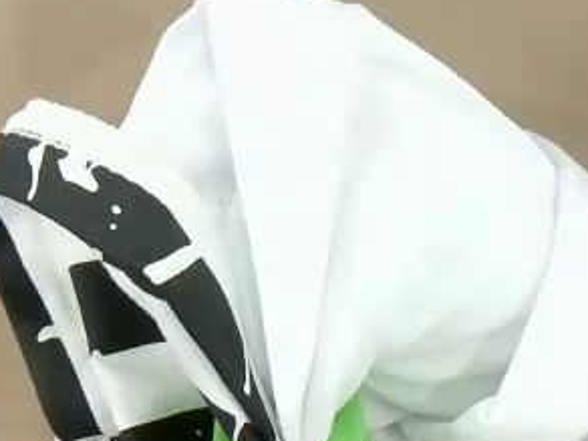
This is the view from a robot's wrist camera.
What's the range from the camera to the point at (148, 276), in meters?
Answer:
about 0.114 metres
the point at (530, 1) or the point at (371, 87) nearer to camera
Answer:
the point at (371, 87)
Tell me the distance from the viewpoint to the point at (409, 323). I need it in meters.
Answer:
about 0.129 metres
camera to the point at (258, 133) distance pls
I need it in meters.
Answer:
about 0.122 metres
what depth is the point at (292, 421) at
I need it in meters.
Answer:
about 0.117 metres
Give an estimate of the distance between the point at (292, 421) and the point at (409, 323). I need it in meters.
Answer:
about 0.028 metres
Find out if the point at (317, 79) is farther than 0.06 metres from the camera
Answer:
yes
